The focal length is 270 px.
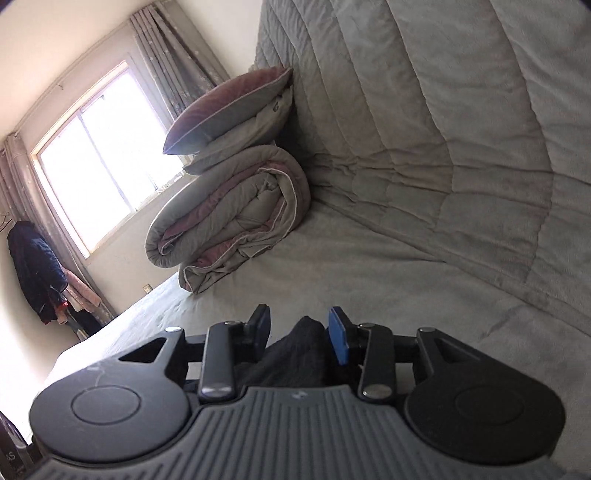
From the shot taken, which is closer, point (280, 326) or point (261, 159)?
point (280, 326)

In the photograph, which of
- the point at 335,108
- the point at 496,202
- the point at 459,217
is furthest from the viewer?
the point at 335,108

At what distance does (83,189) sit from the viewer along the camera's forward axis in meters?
2.010

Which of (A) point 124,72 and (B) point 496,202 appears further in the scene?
(A) point 124,72

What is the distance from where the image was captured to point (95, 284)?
6.910ft

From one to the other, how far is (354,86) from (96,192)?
2.588 m

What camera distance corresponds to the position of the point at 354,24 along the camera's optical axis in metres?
0.320

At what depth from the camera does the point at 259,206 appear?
2.484 feet

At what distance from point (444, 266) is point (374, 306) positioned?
0.101 m

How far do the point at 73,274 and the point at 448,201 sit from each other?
2782 millimetres

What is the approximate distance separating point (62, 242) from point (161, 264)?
84.30 inches

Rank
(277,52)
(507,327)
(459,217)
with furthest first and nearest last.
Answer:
(277,52) → (459,217) → (507,327)

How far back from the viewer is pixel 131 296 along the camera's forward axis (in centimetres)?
223.4

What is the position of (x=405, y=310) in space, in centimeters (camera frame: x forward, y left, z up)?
(29.0, -12.3, -7.4)

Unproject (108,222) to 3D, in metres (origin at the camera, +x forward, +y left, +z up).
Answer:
(2.146, 1.784, 0.212)

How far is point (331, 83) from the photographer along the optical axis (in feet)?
1.616

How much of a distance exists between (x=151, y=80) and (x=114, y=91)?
455 mm

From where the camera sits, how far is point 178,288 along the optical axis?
105.2cm

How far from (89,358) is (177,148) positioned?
108.0 centimetres

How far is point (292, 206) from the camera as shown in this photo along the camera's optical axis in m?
0.739

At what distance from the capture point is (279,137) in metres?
0.861

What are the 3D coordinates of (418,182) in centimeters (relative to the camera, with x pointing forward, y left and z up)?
(37.8, -18.2, 9.4)

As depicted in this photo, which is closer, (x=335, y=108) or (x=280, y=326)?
(x=280, y=326)
